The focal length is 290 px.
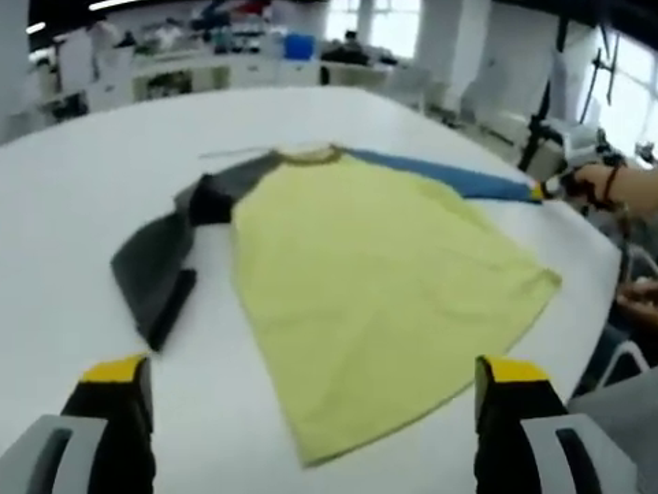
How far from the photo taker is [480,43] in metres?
3.159

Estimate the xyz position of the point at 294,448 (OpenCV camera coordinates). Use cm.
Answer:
(-2.0, 12.9, 15.3)

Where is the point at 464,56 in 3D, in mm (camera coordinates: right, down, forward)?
(2016, -2708, 3209)

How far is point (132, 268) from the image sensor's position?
0.228m

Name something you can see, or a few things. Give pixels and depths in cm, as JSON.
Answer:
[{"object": "dark grey sleeve", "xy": [156, 275], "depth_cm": 22.6}]

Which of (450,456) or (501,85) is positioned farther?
(501,85)

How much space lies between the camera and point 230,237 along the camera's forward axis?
0.985 ft

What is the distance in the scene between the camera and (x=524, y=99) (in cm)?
325.7

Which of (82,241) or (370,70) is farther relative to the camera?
(370,70)

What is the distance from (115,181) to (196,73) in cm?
453.1

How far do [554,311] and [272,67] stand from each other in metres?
2.411

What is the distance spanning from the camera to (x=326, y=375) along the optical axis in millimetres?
197

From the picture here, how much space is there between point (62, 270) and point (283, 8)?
6.596m

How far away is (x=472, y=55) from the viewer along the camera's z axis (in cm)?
324.5

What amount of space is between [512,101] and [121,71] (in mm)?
4922

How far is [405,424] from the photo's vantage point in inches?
6.78

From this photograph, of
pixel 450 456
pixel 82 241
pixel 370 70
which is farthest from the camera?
pixel 370 70

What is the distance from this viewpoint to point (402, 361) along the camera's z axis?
0.212 metres
